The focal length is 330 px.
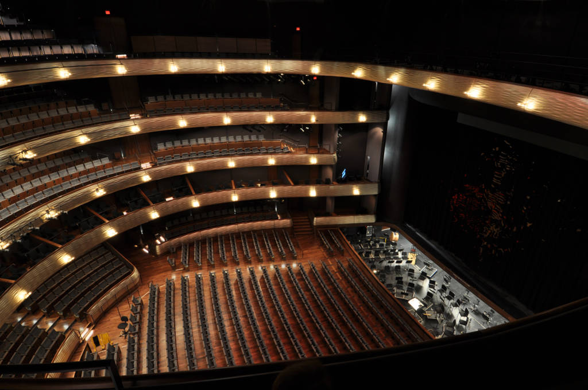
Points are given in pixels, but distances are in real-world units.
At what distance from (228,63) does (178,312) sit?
9.77 meters

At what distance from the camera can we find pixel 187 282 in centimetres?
1233

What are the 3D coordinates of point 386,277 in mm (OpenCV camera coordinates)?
(3921, 3530, 14055)

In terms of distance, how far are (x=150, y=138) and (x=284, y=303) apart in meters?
9.50

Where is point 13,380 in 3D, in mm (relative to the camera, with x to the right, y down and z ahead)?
(-1144, 758, 1348)

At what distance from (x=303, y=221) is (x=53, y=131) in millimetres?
10902

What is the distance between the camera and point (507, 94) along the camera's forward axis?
25.2ft

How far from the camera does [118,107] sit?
13969 mm

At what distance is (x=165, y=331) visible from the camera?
10078 mm

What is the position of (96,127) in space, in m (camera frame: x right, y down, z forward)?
(-7.00, -2.42, 11.73)

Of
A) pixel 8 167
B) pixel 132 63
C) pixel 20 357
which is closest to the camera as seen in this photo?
pixel 20 357

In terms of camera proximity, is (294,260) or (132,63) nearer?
(132,63)

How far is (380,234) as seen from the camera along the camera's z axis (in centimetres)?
1697

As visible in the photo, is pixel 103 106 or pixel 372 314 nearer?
pixel 372 314

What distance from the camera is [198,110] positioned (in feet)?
47.2

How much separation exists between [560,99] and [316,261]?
32.8ft

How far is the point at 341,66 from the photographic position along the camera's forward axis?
1350 cm

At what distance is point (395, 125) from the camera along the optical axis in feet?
47.6

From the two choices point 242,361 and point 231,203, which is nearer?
point 242,361

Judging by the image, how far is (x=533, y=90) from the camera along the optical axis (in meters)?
7.06

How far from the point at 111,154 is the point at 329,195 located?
31.9 ft

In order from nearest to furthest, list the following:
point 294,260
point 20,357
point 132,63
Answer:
point 20,357
point 132,63
point 294,260

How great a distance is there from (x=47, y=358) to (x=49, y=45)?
9942 millimetres
